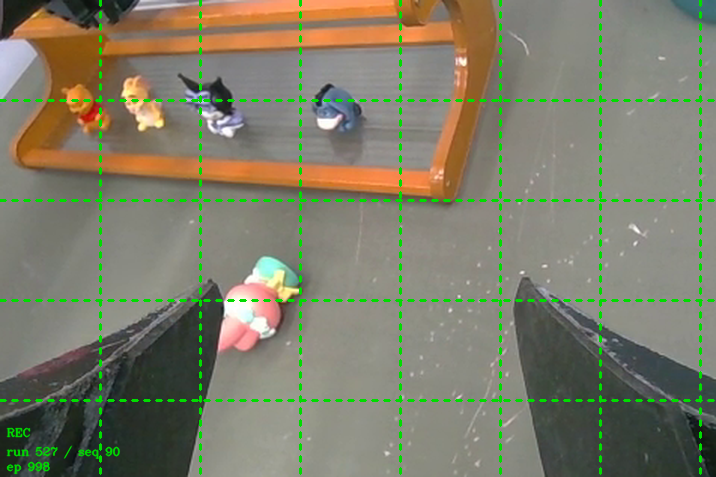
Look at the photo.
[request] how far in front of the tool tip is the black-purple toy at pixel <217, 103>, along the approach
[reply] The black-purple toy at pixel <217, 103>: 335 millimetres.
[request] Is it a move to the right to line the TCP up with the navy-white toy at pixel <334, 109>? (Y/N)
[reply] N
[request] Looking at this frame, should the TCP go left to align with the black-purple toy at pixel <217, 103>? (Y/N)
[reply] Y
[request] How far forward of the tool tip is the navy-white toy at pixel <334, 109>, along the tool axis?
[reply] Something like 299 millimetres.
